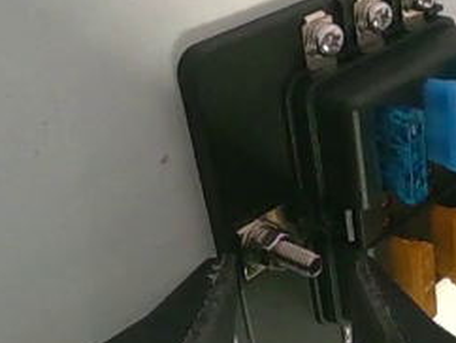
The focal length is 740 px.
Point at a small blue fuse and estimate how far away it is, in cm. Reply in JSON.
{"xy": [445, 97], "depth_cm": 14.8}
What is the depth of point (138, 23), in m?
0.124
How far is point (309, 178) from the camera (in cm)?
15.1
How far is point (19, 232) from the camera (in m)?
0.119
